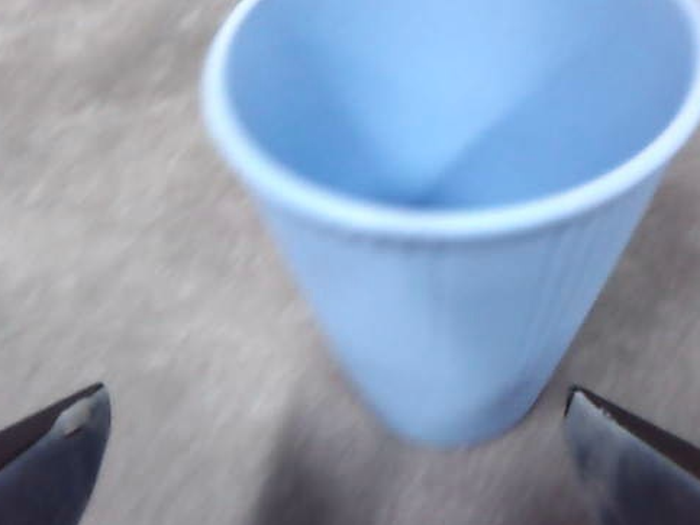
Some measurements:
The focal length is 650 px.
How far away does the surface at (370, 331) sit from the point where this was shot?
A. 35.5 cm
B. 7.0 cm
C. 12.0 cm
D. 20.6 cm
C
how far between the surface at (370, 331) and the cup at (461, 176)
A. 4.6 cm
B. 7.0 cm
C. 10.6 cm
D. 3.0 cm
B
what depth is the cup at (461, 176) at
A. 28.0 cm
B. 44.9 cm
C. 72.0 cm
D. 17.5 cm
D
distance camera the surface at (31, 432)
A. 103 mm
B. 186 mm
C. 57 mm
A
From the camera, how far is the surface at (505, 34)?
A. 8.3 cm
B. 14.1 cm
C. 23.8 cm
B
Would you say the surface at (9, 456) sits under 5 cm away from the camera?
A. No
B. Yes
A
